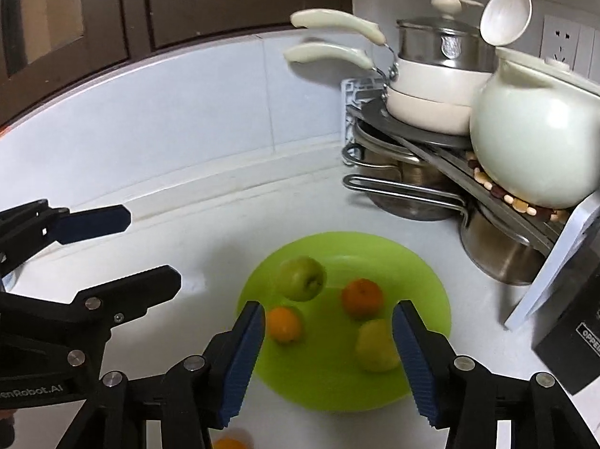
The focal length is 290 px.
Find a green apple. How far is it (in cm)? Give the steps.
Location: (301, 277)
Edges: (277, 273), (324, 284)
Size in the image = √((324 − 277)² + (284 − 273)²) = 48 px
Real size ≈ 5.1 cm
Depth = focal length × real size ÷ size in the image = 290 × 5.1 ÷ 48 = 30.8 cm
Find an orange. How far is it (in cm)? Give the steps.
Location: (362, 298)
Edges: (343, 305), (381, 292)
Size in the image = √((381 − 343)² + (305 − 292)²) = 40 px
Real size ≈ 4.1 cm
Depth = focal length × real size ÷ size in the image = 290 × 4.1 ÷ 40 = 29.7 cm
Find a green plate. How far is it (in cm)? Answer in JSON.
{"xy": [317, 373], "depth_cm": 24.4}
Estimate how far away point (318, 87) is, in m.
0.450
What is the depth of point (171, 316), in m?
0.297
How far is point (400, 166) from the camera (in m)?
0.370
